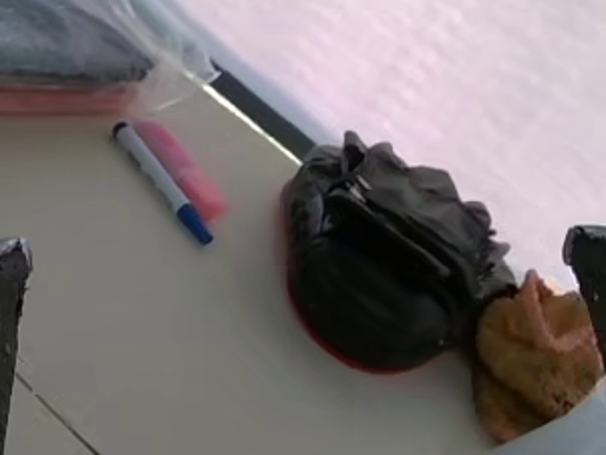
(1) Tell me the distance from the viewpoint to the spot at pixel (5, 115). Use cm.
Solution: 56.3 centimetres
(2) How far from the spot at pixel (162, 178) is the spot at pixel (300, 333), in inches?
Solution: 6.2 inches
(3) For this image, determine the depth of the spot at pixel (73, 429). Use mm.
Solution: 379 millimetres
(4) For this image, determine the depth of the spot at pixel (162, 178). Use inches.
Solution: 23.3 inches
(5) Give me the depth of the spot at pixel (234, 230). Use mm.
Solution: 604 millimetres
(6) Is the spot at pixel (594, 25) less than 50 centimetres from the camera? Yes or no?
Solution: no
